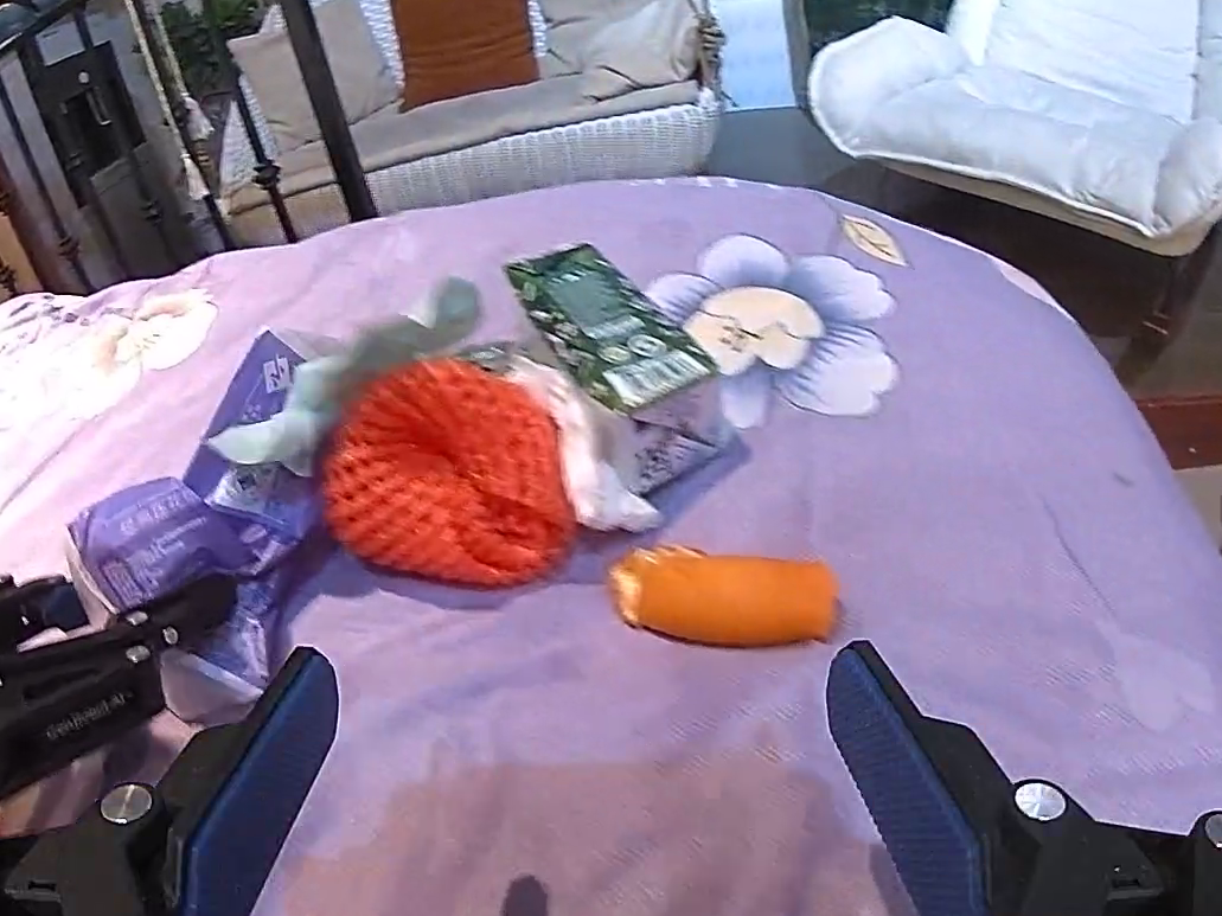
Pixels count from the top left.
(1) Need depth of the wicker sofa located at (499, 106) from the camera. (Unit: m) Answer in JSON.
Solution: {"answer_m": 1.432}
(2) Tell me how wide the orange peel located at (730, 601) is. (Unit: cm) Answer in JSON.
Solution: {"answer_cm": 2.9}
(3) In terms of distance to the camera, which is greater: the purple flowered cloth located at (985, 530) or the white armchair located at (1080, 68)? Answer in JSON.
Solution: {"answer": "white armchair"}
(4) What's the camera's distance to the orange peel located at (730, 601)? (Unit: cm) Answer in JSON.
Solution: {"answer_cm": 22.0}
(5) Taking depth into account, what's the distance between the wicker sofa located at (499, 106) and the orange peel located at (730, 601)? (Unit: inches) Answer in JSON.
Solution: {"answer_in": 58.2}
